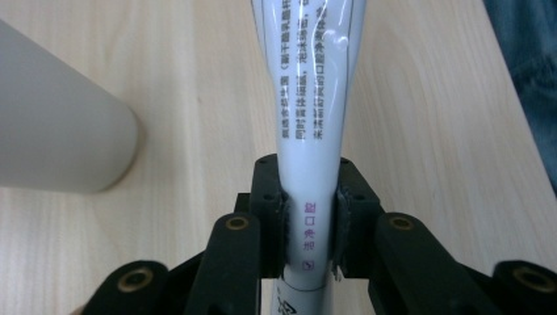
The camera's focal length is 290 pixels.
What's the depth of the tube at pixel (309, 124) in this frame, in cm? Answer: Around 7.4 centimeters
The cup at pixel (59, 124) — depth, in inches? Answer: Around 5.1 inches
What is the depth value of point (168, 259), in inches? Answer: Around 6.7 inches
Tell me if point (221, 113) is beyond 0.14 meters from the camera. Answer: Yes
